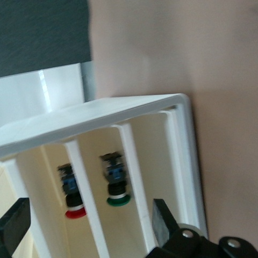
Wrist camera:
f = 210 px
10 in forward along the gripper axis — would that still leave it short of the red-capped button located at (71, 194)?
nope
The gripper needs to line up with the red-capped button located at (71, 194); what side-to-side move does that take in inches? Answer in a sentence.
The side-to-side move that centers the gripper on the red-capped button located at (71, 194) is 1.5 in to the left.
